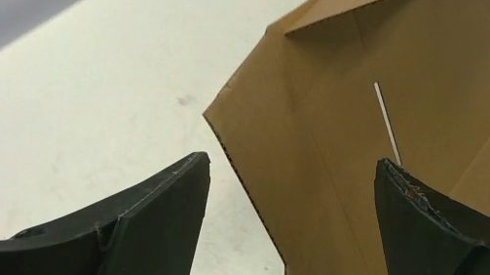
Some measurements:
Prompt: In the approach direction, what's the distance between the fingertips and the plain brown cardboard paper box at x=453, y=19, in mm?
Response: 156 millimetres.

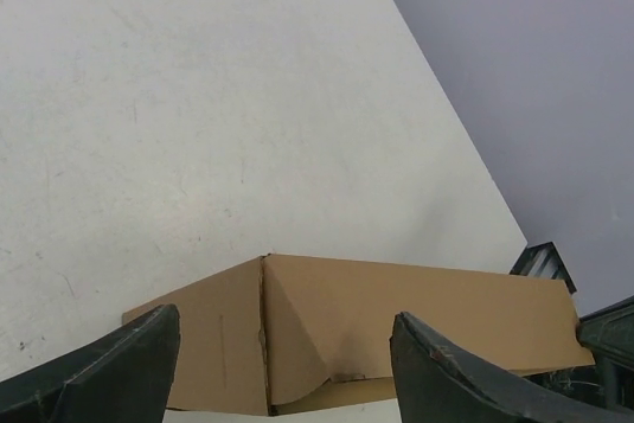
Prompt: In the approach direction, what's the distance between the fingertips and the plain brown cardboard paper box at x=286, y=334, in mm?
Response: 9 millimetres.

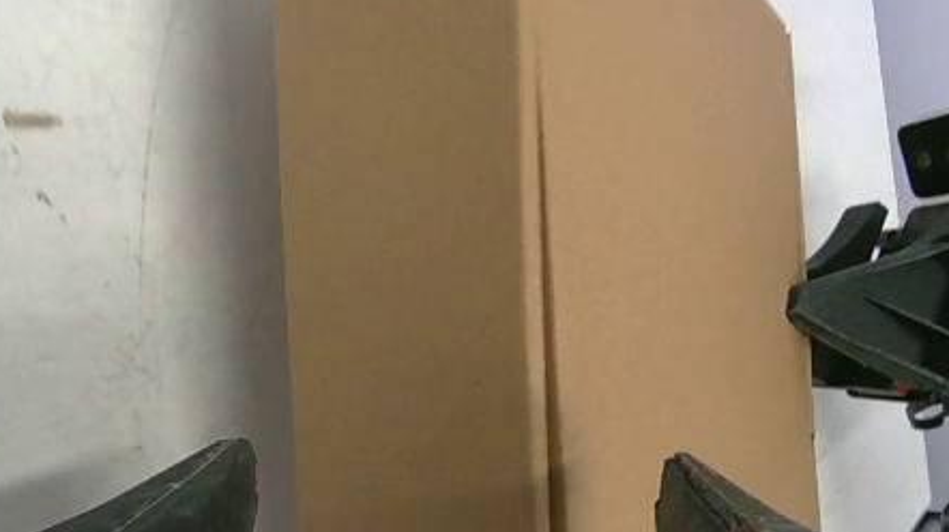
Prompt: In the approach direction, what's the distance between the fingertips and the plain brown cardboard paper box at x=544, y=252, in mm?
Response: 34 millimetres.

